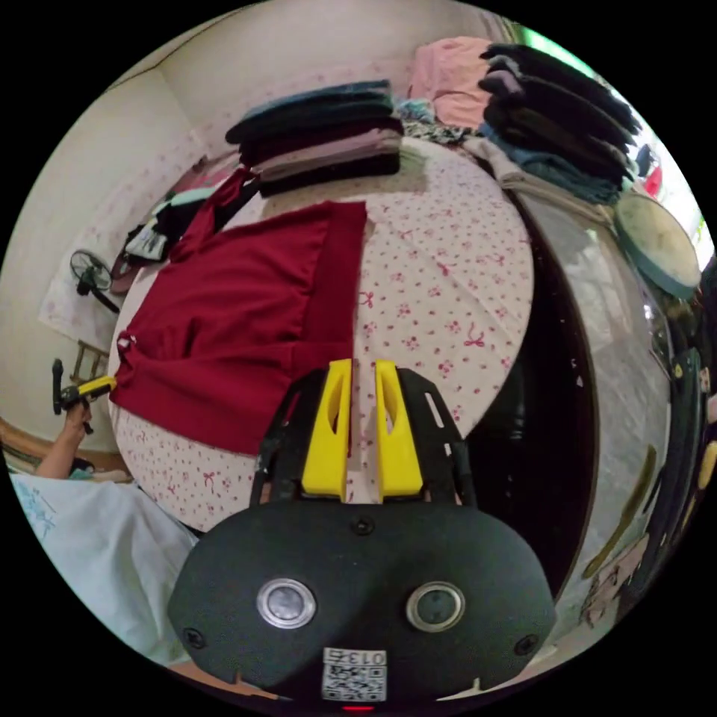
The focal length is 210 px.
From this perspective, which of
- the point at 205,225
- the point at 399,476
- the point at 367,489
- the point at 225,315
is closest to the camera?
the point at 399,476

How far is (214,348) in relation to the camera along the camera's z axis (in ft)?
0.93

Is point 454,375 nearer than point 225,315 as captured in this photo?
Yes

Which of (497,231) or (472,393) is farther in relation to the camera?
(497,231)

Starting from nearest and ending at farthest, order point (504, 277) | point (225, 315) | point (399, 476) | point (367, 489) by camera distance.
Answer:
point (399, 476) < point (367, 489) < point (504, 277) < point (225, 315)

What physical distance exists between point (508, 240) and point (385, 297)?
247 millimetres

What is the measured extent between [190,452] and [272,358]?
0.698ft

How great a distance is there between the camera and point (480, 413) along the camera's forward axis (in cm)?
20.1

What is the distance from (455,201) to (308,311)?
14.00 inches

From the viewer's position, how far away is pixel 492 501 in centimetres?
42.3

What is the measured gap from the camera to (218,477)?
0.23m

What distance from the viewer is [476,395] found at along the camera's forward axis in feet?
0.68

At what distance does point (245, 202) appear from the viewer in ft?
1.45

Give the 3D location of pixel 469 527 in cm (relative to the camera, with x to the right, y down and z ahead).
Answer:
(3.0, 4.4, 4.1)

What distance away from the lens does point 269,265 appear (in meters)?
0.31

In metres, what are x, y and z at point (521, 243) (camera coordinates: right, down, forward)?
(0.276, -0.204, 0.255)

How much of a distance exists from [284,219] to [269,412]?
1.137 ft

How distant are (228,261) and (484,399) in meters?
0.50

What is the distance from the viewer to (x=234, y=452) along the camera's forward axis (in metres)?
0.23

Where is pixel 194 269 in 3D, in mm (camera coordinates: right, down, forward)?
(-395, -225, 377)

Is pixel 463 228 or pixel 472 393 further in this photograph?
pixel 463 228

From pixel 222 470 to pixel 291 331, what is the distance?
21.6 centimetres

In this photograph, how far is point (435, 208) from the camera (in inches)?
12.00
